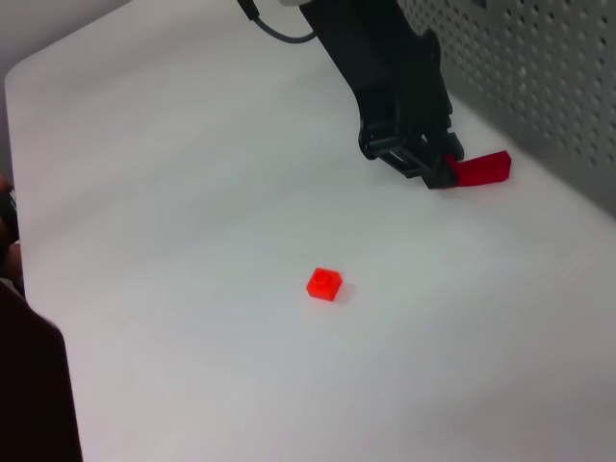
> Looking at this photo, what's the depth of point [570, 309]?
Approximately 29.7 cm
> Distance between point [320, 320] and point [558, 262] please
Approximately 13.4 cm
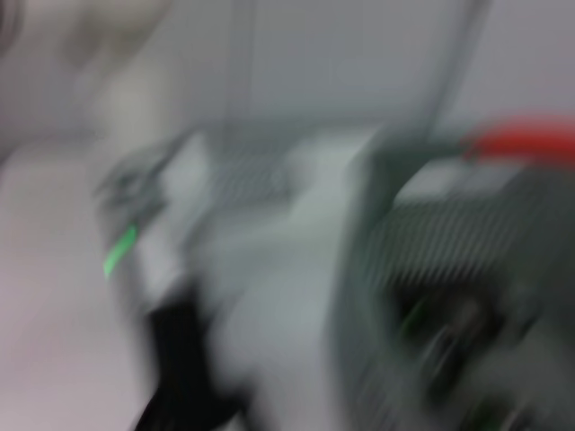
> Looking at this photo, what's the depth of point [48, 268]?
Approximately 60.1 cm
> Distance between point [24, 29] and point [48, 268] please
Approximately 26.4 cm
